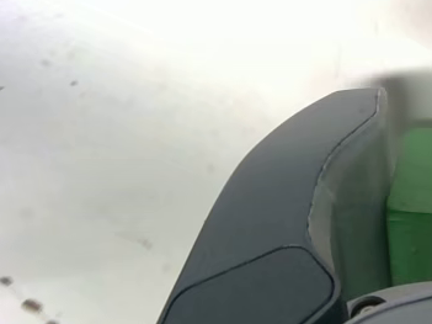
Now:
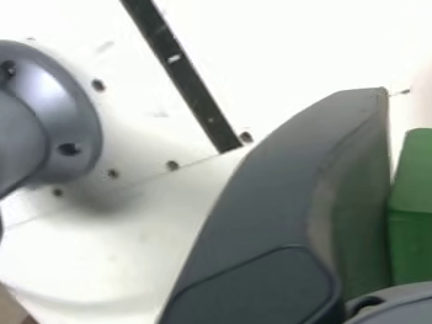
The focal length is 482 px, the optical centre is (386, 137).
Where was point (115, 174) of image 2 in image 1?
out of view
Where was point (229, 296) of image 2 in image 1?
on the gripper
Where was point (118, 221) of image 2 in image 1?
out of view
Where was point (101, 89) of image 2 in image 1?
out of view
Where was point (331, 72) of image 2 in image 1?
out of view
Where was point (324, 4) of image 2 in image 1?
out of view
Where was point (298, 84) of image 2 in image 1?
out of view
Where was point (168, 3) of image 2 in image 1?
out of view
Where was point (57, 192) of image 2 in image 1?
out of view
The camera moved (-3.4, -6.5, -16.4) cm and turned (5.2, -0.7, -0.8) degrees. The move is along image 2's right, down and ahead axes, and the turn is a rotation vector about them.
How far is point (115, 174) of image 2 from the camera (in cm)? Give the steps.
Same point in image 1: out of view, so can't triangulate
Estimated depth: about 34.6 cm
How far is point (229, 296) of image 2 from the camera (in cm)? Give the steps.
Same point in image 1: it moves with the camera, so can't triangulate
Estimated depth: about 6.9 cm
